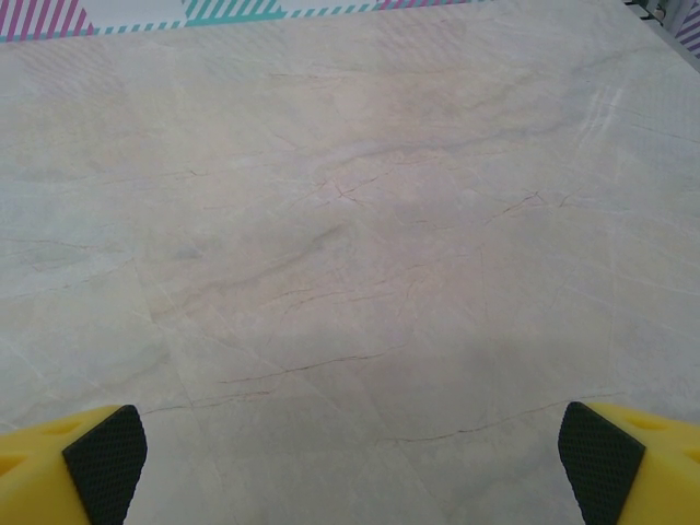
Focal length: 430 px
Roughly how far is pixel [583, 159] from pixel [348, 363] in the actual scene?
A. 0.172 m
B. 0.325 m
A
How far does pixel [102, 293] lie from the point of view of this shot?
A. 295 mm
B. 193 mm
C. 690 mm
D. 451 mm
B
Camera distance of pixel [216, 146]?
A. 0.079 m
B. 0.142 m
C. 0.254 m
C
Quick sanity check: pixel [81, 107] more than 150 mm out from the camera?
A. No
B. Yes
B
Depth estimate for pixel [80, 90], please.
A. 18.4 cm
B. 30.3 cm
B
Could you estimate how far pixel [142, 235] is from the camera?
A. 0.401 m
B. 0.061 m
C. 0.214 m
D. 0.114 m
C
